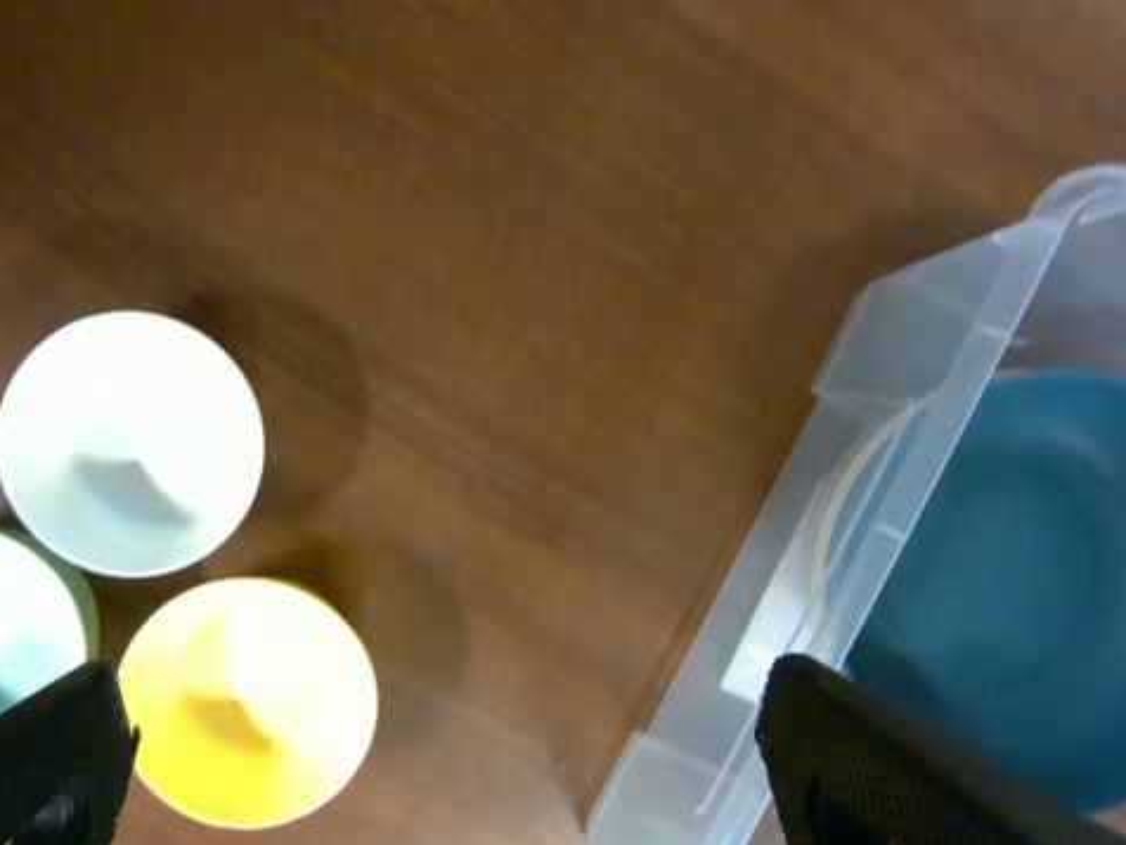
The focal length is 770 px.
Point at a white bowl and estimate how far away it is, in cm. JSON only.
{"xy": [128, 429], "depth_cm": 39.1}
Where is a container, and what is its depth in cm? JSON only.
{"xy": [1075, 292], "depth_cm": 33.5}
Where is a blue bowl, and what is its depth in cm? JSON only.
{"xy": [1032, 642], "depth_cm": 39.7}
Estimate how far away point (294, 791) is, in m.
0.378
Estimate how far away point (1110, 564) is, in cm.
38.8
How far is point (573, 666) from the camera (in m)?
0.412
